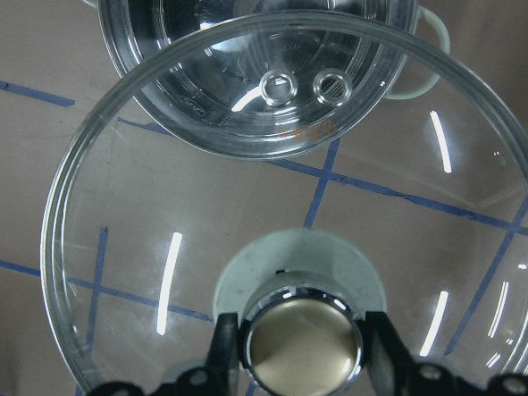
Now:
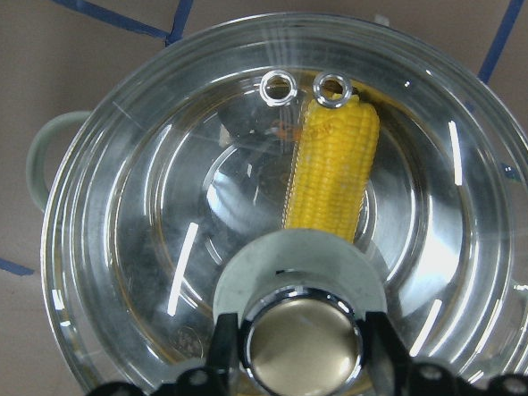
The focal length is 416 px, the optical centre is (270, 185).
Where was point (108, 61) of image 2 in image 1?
out of view
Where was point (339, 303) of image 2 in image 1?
moved
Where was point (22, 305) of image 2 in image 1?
[70, 132]
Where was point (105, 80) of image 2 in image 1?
out of view
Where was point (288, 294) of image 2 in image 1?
moved
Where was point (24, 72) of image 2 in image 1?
out of view
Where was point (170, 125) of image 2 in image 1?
out of view
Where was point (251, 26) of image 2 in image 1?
out of view
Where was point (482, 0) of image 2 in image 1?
out of view
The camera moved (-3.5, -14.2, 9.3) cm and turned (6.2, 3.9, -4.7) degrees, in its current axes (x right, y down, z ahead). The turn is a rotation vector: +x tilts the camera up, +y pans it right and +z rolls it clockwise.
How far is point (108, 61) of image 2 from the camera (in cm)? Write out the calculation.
In image 1: out of view, so can't triangulate
Estimated depth ~ 33.4 cm
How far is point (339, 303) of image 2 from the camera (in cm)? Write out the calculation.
In image 1: it moved, so can't triangulate
Estimated depth ~ 14.7 cm
